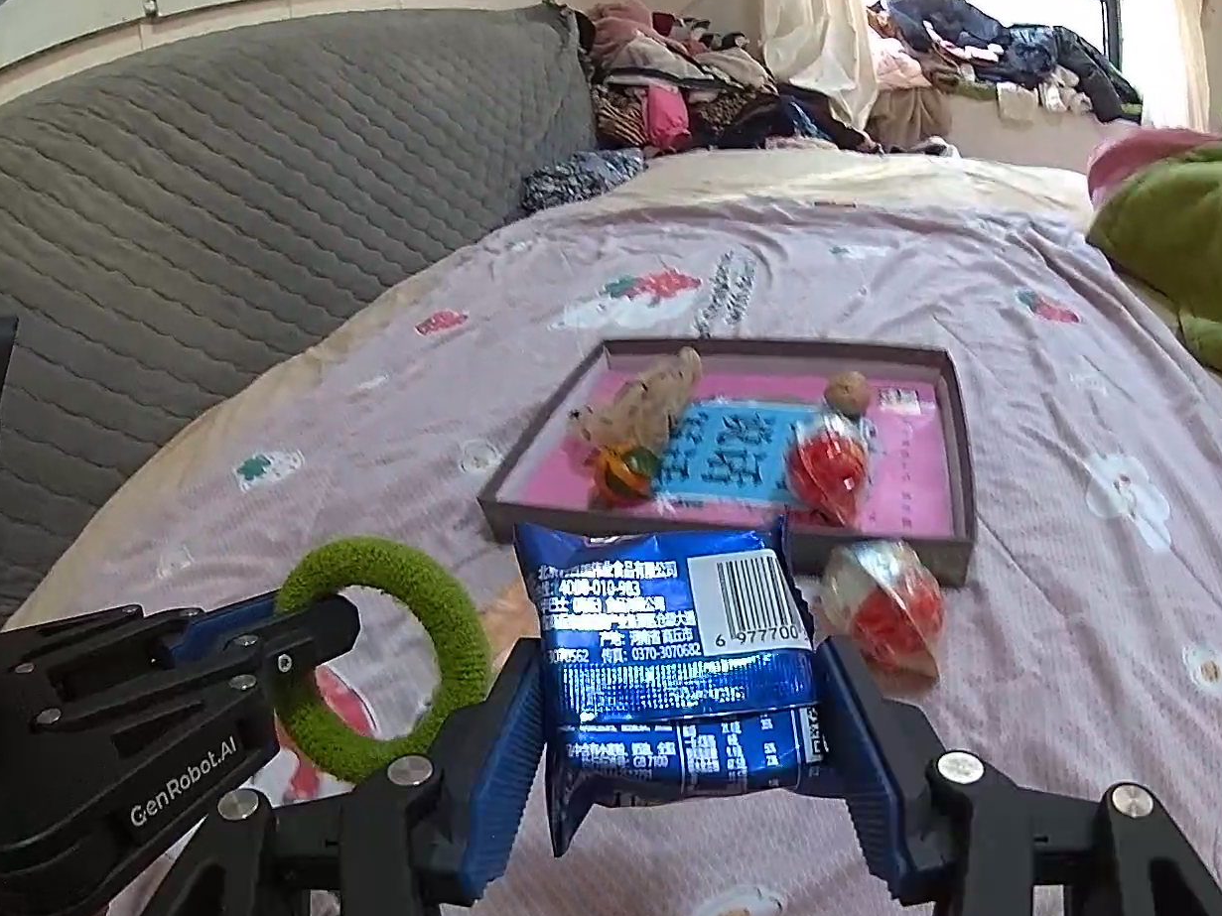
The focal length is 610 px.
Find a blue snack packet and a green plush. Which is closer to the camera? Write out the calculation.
Blue snack packet: at (679, 652), depth: about 10.8 cm
Green plush: at (403, 572), depth: about 16.5 cm
Compare the depths: 10.8 < 16.5
Closer to the camera: blue snack packet
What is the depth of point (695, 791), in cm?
9.8
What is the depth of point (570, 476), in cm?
42.8
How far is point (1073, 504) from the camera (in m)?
0.338
